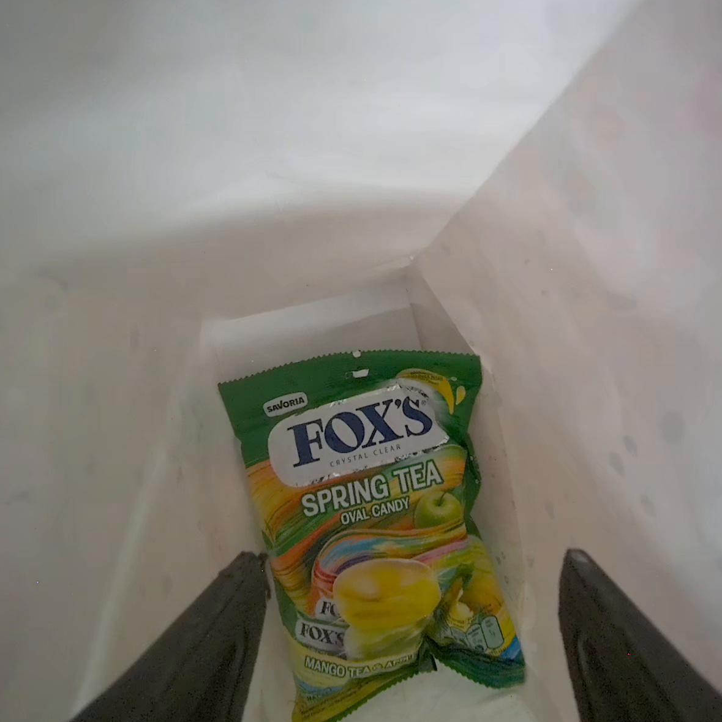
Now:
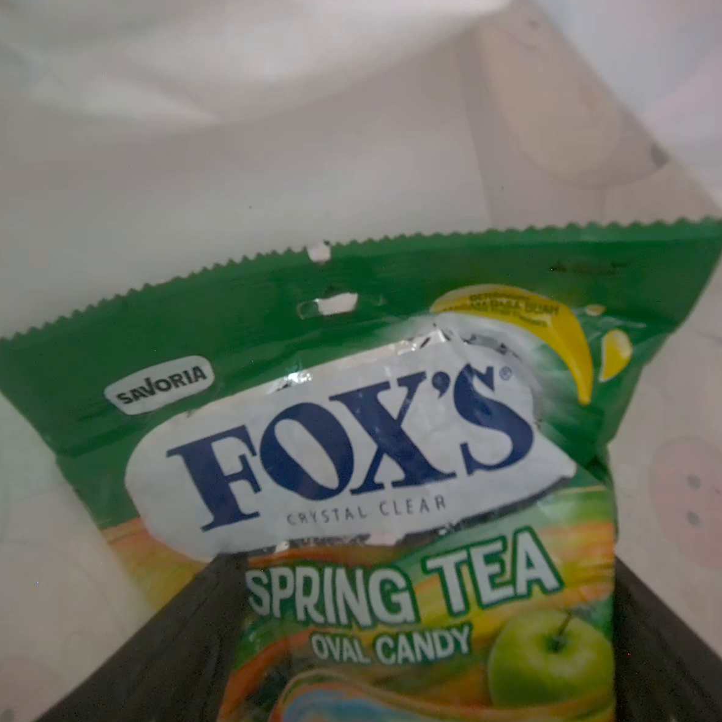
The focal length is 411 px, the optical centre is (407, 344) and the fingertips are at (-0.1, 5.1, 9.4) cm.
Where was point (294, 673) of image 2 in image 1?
[330, 536]
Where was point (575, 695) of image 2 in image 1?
[446, 522]
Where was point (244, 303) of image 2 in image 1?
[327, 373]
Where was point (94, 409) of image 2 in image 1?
[255, 413]
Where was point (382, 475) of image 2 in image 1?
[375, 439]
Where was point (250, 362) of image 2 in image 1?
[323, 396]
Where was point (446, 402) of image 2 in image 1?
[399, 410]
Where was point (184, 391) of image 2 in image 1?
[294, 407]
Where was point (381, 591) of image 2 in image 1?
[375, 484]
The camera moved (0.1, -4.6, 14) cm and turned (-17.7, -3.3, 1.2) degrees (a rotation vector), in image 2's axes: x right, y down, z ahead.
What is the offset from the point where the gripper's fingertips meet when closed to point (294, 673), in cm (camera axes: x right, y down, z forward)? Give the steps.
In image 1: (330, 536)
Lens distortion: small
Without the rotation = (330, 536) rotated by (17.7, 3.3, -1.2) degrees = (362, 397)
Parallax in y = 397 − 673 = -276 px
Pixels from centre = 397 − 344 = 53 px
Depth = (focal length × move down − pixels from centre × move ahead) / parallax = (411 × (-4.6) − 53 × 14) / (-276) = (-1890.6 − 742) / (-276) = -2632.6 / (-276) = 9.5 cm
Right of the camera ≈ -2.6 cm
Down from the camera ≈ 7.2 cm
From the fingertips = (right, down, depth) − fingertips = (-2.6, 7.2, 9.5) − (-0.1, 5.1, 9.4) = (-2.5, 2.1, 0.1) cm
Is that point where the fingertips would close? no
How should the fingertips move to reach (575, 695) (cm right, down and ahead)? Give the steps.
In image 1: (446, 522)
Lens distortion: small
Without the rotation = (446, 522) rotated by (17.7, 3.3, -1.2) degrees = (468, 385)
Parallax in y = 385 − 695 = -310 px
Pixels from centre = 385 − 344 = 41 px
Depth = (focal length × move down − pixels from centre × move ahead) / parallax = (411 × (-4.6) − 41 × 14) / (-310) = (-1890.6 − 574) / (-310) = -2464.6 / (-310) = 8.0 cm
Right of the camera ≈ 3.3 cm
Down from the camera ≈ 6.4 cm
From the fingertips = (right, down, depth) − fingertips = (3.3, 6.4, 8.0) − (-0.1, 5.1, 9.4) = (3.4, 1.3, -1.4) cm
Is that point where the fingertips would close? maybe
